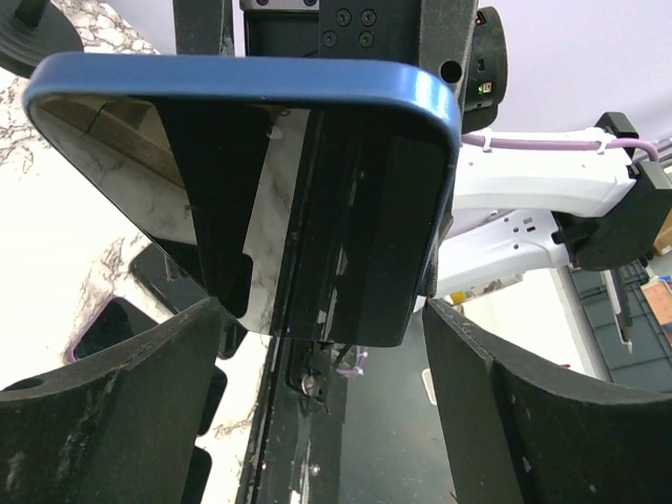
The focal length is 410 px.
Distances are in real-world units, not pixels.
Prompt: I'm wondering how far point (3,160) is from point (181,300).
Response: ~19.6 cm.

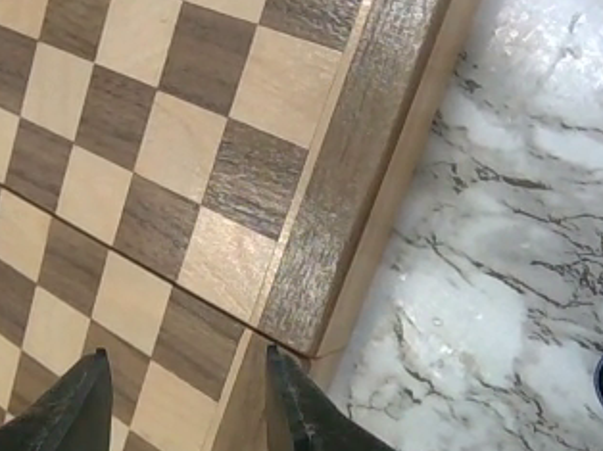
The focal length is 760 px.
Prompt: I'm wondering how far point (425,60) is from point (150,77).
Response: ~9.4 cm.

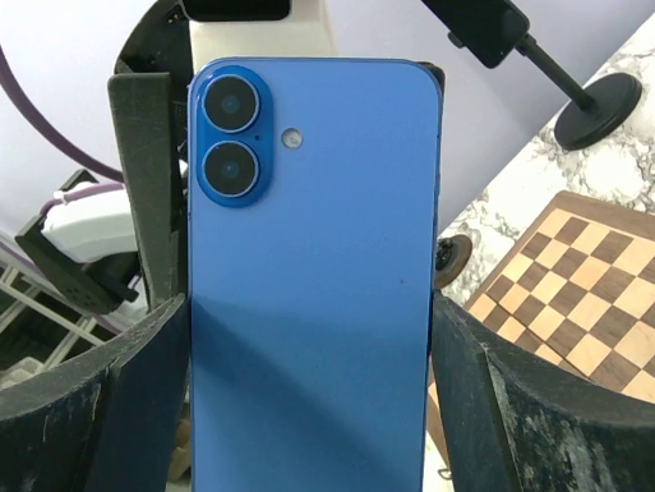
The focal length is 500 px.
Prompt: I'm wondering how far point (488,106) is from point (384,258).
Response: ~70.1 cm.

